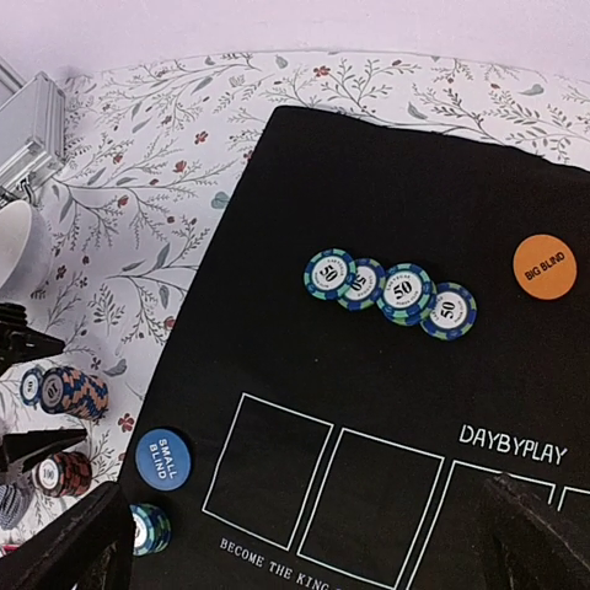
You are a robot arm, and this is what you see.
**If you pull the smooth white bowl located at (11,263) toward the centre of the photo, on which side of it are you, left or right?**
right

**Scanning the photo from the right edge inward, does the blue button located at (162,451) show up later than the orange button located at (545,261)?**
yes

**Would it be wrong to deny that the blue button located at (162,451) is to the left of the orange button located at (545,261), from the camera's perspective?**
yes

